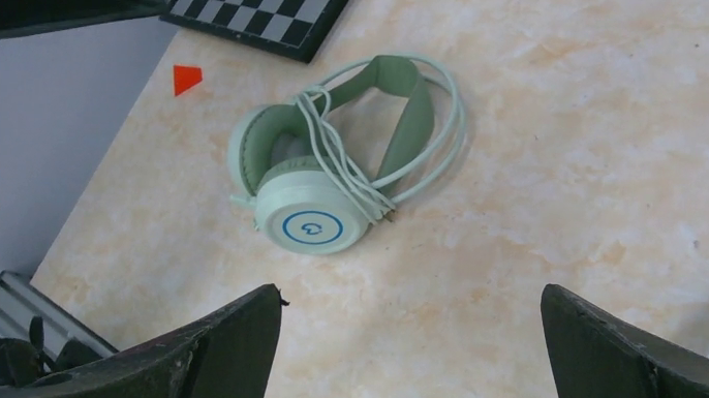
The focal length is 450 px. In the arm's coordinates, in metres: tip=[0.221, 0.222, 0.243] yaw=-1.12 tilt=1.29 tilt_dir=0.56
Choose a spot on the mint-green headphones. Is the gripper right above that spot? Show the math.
Mint-green headphones: at (314, 199)
Where the gripper would land: (520, 365)
Offset right in the picture ≈ -0.139 m
Offset up in the picture ≈ 0.124 m
Picture right, in the arm's axes = (cos(yaw), sin(yaw)) = (cos(-1.12), sin(-1.12)) = (0.436, -0.900)
Picture up, in the arm's axes = (-sin(yaw), cos(yaw)) = (0.900, 0.436)
Move = offset right × picture right + offset up × picture up = -0.139 × (0.436, -0.900) + 0.124 × (0.900, 0.436) = (0.051, 0.179) m
Goal = tip + move = (0.221, 0.222) + (0.051, 0.179) = (0.272, 0.401) m
Distance to move = √(0.051² + 0.179²) = 0.186 m
Lined up (within 0.02 m)? 0.186 ≥ 0.02, so no
